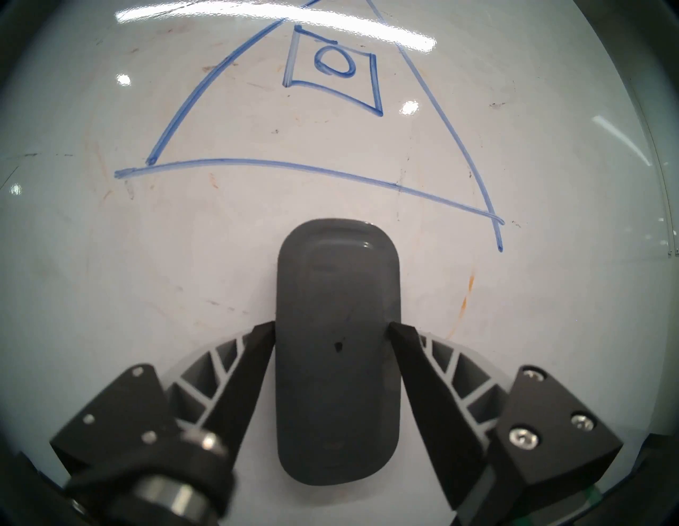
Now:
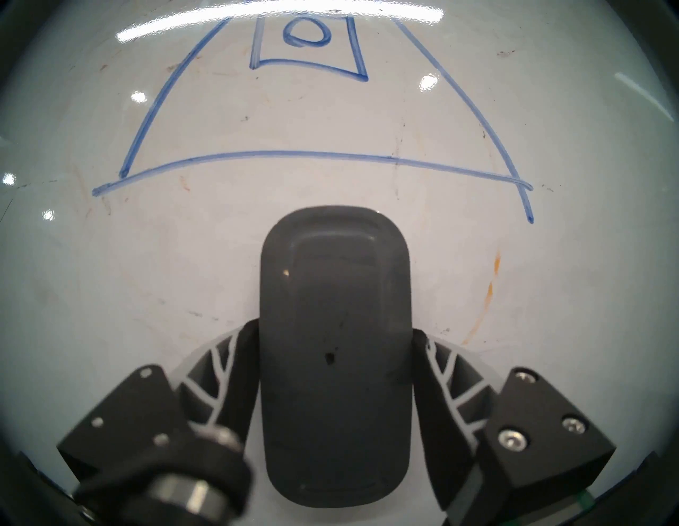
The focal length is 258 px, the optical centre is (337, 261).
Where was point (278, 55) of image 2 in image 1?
[308, 79]
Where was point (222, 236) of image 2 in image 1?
[245, 234]
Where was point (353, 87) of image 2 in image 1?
[369, 119]
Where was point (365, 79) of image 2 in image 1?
[380, 114]
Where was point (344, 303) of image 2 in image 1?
[357, 302]
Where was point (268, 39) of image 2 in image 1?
[301, 61]
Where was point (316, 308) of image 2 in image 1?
[334, 304]
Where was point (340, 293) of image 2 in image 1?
[354, 293]
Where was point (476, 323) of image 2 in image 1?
[452, 330]
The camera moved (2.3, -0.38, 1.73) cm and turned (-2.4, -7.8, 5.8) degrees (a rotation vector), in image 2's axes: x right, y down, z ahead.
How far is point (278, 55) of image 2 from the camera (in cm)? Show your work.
In image 1: (308, 79)
Lens distortion: too large to triangulate
Depth ≈ 12.6 cm
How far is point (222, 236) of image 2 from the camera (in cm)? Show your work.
In image 1: (245, 234)
Lens distortion: small
Corrected for the turn = (245, 234) rotated by (2.4, 7.8, -5.8) degrees = (280, 232)
Disparity in x = 280 - 222 = 58 px
Pixels from centre = 280 - 337 = -57 px
Depth = (focal length * move right - pixels from centre * move ahead) / disparity = (258 * 2.3 - (-57) * 1.73) / 58 = (593.4 - (-98.61)) / 58 = 692.01 / 58 = 11.9 cm
